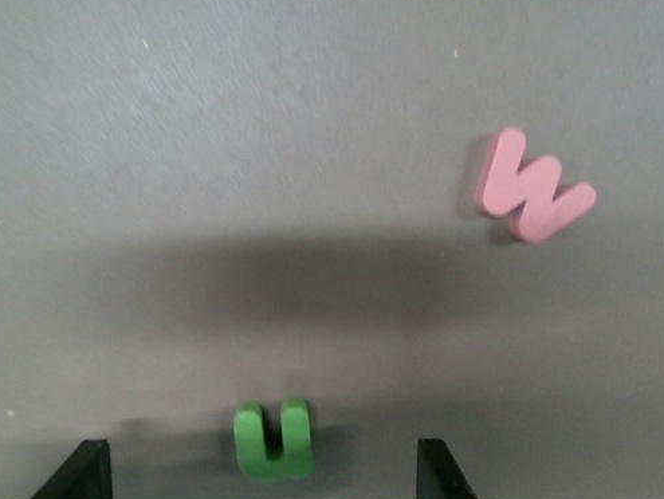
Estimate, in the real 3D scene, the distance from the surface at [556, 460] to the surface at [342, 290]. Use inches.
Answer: 3.7 in
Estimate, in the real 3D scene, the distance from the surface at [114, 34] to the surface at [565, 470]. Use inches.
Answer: 7.8 in
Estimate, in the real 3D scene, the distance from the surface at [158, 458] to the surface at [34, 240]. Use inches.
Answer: 3.1 in
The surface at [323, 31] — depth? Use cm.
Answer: 15.0 cm
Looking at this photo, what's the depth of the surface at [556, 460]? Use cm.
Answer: 17.7 cm
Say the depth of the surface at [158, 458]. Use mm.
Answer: 161 mm
